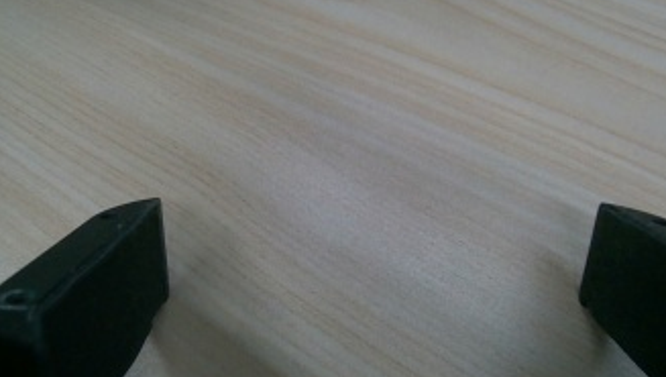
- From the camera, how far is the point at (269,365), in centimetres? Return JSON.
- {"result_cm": 9.3}
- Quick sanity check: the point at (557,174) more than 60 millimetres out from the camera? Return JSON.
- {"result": true}
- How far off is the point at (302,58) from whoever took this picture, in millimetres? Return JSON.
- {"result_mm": 131}
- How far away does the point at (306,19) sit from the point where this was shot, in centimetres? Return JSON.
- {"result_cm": 13.8}
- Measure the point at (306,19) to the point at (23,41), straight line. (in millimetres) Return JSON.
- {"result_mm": 87}
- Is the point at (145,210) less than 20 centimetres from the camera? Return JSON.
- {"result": true}
